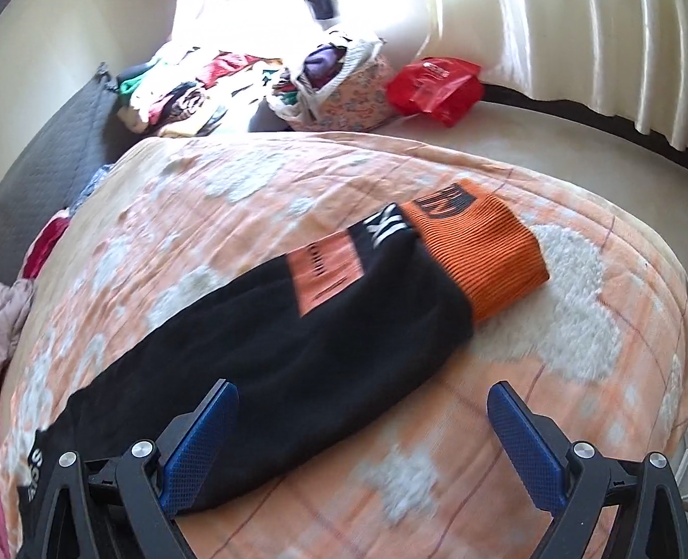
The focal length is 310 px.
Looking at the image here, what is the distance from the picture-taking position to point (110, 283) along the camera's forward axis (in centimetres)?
31.9

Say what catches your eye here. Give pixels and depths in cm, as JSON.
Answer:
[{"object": "red plastic bag", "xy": [434, 86], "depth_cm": 99.6}, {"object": "orange ribbed cuff", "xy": [480, 256], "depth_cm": 12.8}, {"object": "flowered bag", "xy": [350, 100], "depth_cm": 110.7}]

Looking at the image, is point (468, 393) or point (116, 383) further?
point (116, 383)

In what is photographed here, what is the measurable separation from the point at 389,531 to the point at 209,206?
1.039 feet

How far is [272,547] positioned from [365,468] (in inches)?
2.43

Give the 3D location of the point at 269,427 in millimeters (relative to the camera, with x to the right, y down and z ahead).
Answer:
(-35, 68, 129)

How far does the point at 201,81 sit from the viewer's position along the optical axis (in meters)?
1.17

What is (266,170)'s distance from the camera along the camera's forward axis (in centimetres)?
29.2

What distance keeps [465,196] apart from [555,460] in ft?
0.46

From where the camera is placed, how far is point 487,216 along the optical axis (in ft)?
0.46

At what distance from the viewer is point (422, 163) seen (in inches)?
8.44

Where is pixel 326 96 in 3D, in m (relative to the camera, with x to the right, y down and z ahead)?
(-0.077, -0.730, 1.078)

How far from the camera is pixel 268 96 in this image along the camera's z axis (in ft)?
3.99

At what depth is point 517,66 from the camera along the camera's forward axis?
0.81m

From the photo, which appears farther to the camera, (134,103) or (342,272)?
(134,103)

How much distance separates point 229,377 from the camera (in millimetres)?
154

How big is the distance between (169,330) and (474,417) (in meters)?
0.20

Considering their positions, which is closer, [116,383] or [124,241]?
[116,383]
